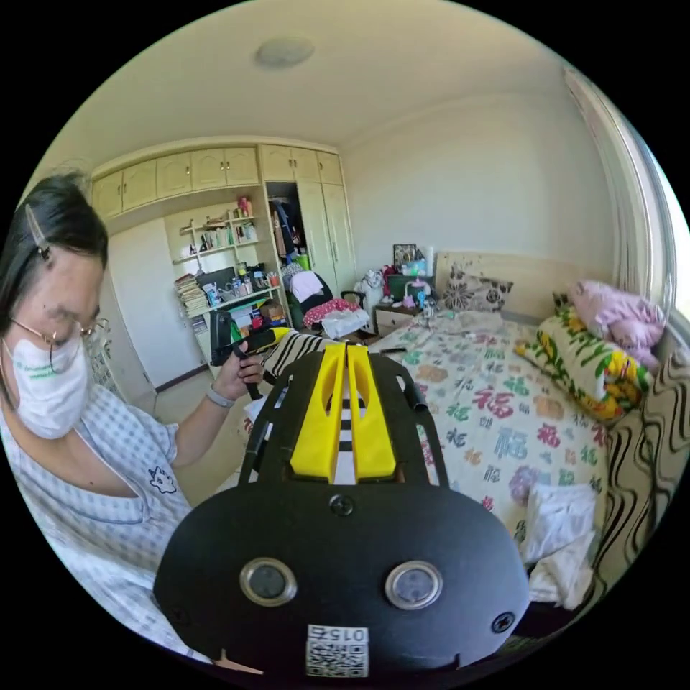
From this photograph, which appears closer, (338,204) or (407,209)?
(407,209)

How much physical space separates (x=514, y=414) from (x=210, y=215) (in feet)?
11.20

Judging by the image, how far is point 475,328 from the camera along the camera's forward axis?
4.478 feet

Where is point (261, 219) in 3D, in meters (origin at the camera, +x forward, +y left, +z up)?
(2.079, 1.003, 1.599)

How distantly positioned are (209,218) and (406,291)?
2620 millimetres

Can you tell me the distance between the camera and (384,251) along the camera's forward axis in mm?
2523

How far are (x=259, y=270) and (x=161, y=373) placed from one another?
6.382ft

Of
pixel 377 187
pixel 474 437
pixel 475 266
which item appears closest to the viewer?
pixel 474 437

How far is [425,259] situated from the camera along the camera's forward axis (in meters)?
2.02

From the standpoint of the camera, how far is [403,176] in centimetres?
182.1

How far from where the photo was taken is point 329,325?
1703 millimetres

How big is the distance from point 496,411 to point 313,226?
2702 mm

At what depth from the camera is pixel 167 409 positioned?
5.893 feet

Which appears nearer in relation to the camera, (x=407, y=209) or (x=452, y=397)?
(x=452, y=397)

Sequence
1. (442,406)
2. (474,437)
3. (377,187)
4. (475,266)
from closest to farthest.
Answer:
(474,437) → (442,406) → (475,266) → (377,187)

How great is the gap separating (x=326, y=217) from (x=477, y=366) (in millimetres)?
2576

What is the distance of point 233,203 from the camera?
206.3 centimetres

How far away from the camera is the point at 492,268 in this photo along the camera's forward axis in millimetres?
1539

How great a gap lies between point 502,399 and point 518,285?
1369 mm

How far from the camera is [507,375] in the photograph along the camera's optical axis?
0.88m

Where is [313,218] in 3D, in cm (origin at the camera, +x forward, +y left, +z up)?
(231.2, 38.8, 170.5)

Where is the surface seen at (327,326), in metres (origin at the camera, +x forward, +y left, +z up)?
(1.696, 0.135, 0.196)

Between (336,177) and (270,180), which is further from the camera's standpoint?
(336,177)
